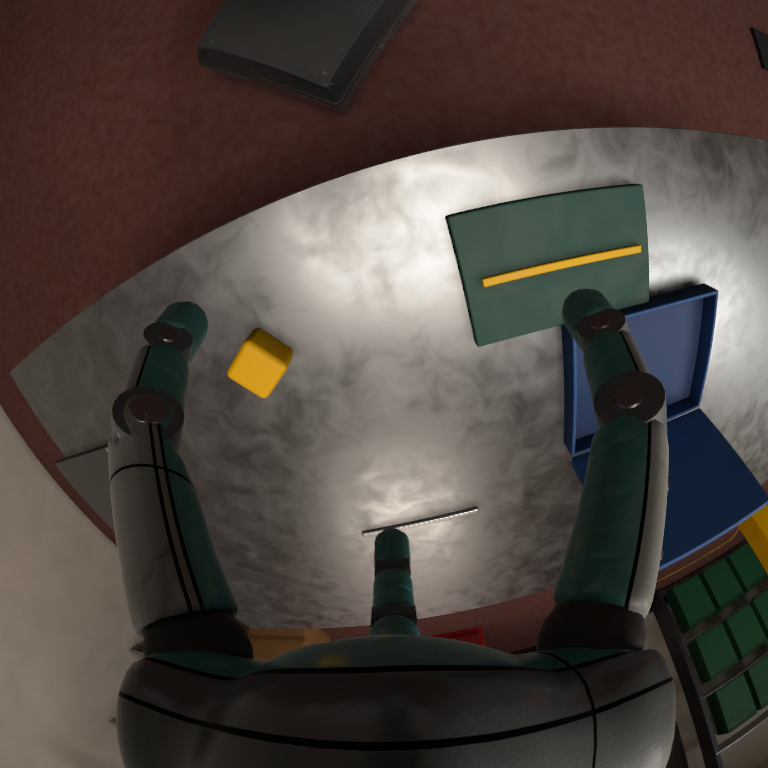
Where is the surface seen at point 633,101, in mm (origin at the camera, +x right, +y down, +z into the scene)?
(924, -1046, 782)

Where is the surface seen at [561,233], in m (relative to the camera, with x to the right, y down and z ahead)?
(0.200, -0.170, 0.342)

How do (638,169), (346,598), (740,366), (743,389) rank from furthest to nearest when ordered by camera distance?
1. (346,598)
2. (743,389)
3. (740,366)
4. (638,169)

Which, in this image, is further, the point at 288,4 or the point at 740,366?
the point at 288,4

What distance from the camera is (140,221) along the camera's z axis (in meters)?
1.014

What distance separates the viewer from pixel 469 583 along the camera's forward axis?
2.484 feet

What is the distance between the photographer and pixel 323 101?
73.2 cm

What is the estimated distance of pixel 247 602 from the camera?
82.8cm

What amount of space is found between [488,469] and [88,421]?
71.8 centimetres

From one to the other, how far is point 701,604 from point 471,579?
4707 millimetres

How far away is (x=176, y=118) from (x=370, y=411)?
1.230m

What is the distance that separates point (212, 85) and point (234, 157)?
297mm

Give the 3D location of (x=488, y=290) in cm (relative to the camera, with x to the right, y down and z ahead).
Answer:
(11.8, -10.5, 37.9)

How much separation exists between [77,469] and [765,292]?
4.660 feet

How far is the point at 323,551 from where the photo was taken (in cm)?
66.5

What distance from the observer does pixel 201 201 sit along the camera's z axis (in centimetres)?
100.5

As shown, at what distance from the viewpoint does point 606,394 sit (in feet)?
0.230

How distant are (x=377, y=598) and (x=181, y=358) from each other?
0.118m

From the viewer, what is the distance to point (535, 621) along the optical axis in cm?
292.1

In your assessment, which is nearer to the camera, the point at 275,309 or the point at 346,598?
the point at 275,309

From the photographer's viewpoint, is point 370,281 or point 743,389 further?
point 743,389

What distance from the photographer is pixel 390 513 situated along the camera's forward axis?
23.56 inches

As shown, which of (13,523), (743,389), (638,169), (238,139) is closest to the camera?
(638,169)
